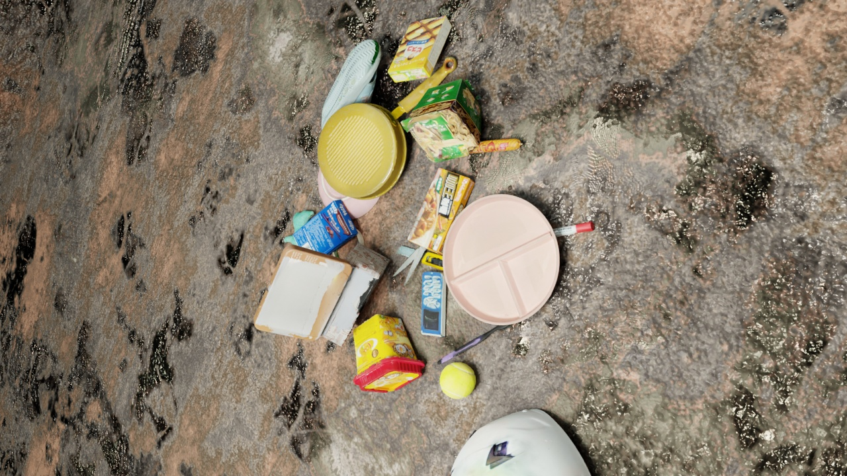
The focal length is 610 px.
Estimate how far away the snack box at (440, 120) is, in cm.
112.6
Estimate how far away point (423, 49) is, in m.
1.18
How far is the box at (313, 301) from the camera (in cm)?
116.9
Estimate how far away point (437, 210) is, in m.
1.14
